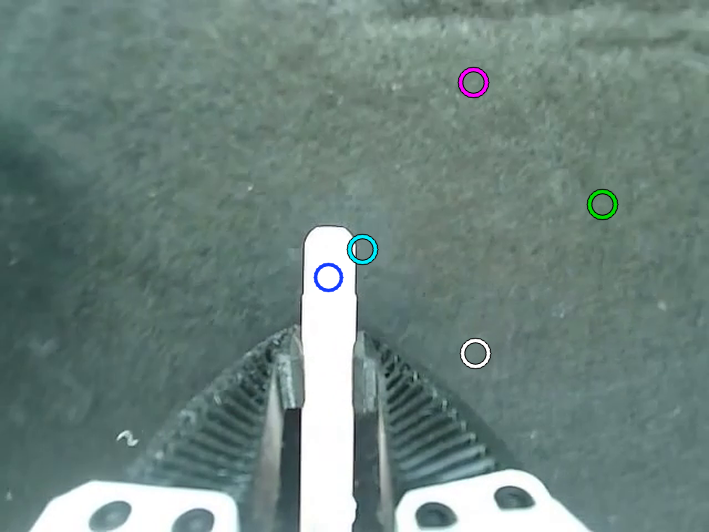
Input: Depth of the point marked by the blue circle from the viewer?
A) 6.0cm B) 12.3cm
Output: B
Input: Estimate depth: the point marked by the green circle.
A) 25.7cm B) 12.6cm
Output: B
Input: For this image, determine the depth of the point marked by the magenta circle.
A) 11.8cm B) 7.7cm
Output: A
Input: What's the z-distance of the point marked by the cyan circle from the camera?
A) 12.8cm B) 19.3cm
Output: A
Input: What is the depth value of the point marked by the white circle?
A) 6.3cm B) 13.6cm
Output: B
